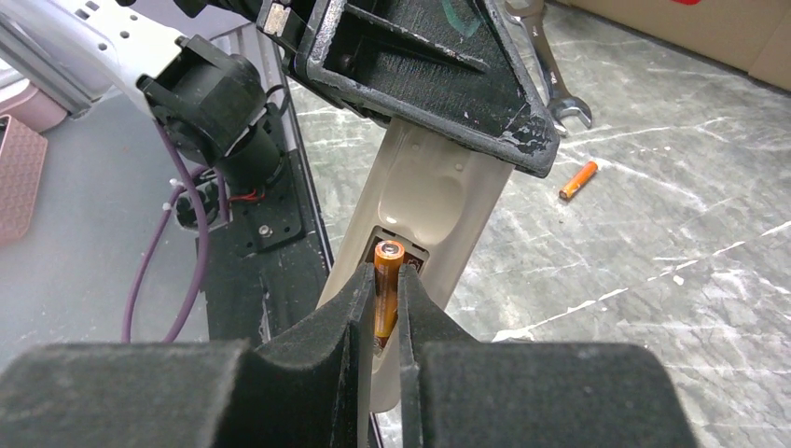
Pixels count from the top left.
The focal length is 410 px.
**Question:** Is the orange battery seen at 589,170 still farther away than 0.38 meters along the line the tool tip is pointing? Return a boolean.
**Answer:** false

